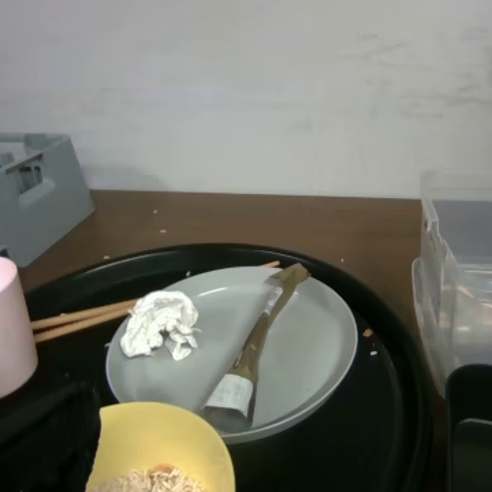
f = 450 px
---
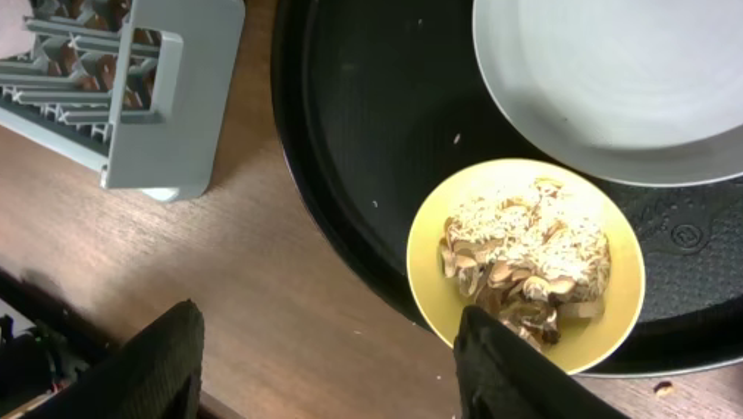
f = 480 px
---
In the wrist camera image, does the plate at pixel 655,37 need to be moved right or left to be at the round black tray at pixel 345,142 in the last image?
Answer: Left.
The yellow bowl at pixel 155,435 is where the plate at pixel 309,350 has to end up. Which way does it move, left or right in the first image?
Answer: Left.
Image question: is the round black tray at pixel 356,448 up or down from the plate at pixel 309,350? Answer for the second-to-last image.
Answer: Down.
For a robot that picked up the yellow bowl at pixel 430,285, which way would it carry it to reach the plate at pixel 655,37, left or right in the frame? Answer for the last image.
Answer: Right.
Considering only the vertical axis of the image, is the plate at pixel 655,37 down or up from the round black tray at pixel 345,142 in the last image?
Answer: Up.
